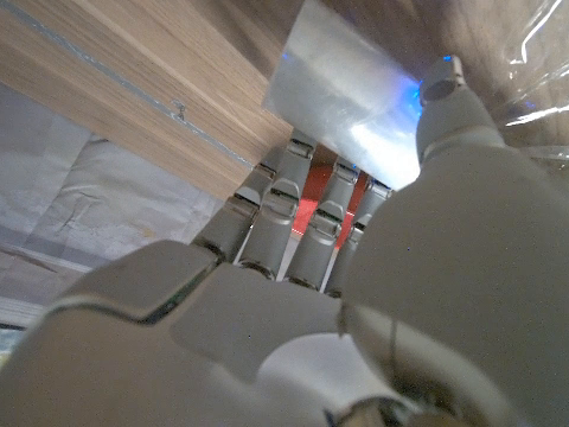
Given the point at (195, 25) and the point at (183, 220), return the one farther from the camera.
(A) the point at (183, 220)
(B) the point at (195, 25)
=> A
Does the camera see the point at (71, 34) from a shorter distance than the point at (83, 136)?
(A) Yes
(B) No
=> A
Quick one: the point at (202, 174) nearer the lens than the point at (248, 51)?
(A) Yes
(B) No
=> B
